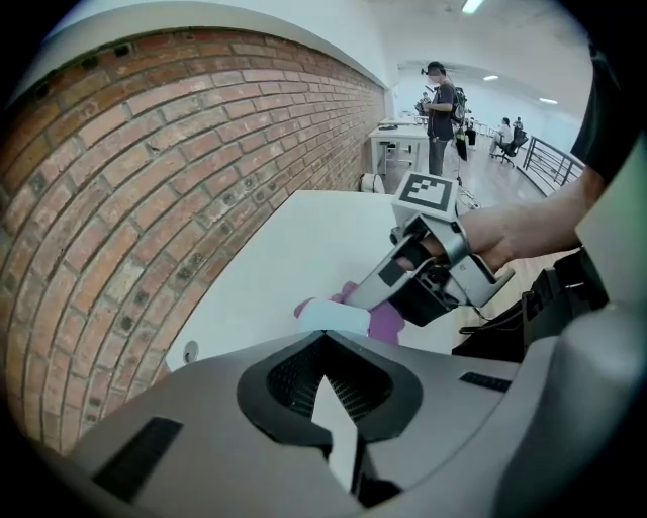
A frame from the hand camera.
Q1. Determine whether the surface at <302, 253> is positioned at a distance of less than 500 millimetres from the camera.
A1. yes

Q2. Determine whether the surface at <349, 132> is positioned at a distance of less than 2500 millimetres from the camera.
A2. yes

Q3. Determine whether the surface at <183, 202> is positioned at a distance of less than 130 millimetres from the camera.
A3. no

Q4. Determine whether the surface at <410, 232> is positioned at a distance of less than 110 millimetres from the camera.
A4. no

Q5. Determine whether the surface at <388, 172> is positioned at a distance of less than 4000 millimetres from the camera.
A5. yes

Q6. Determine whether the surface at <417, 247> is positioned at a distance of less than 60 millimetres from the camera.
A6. no

